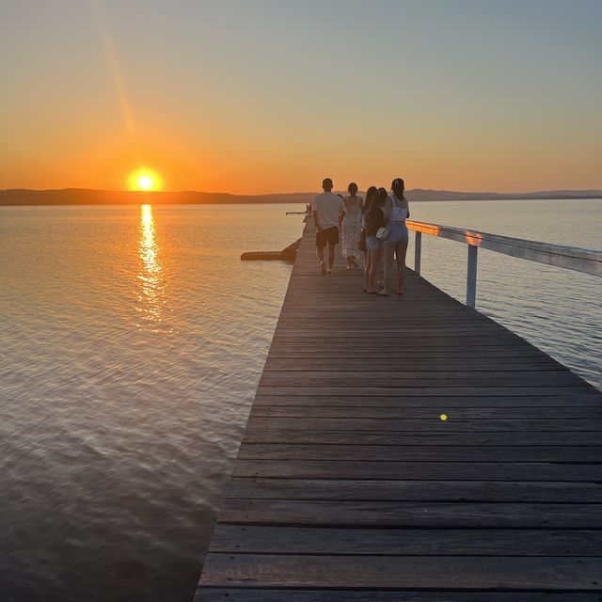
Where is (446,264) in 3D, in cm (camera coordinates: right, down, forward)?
(966, -241, 3709)

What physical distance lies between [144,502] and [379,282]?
642 cm

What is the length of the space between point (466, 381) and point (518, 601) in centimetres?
294

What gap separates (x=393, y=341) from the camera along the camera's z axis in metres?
6.54

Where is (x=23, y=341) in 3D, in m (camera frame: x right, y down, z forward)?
(-7.69, 1.13, 15.45)

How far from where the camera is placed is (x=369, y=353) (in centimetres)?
605

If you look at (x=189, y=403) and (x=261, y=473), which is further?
(x=189, y=403)

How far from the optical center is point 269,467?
131 inches

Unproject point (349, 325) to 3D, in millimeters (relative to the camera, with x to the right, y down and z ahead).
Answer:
(646, 332, 7441)

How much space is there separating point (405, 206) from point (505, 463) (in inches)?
247

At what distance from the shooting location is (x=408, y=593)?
2.23 m

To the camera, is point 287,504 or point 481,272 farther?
point 481,272

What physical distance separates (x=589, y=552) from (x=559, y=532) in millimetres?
176

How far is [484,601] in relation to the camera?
7.14 ft

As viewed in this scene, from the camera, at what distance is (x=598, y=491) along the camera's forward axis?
118 inches

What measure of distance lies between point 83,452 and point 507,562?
7.46 meters

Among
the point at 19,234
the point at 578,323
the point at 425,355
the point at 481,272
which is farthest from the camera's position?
the point at 19,234

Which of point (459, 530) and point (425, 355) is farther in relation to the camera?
point (425, 355)

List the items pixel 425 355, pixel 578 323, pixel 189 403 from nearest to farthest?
pixel 425 355 < pixel 189 403 < pixel 578 323

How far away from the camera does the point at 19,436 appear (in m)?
9.08

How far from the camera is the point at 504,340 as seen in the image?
646cm

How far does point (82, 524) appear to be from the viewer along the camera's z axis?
6539mm

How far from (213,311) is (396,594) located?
18.7 meters
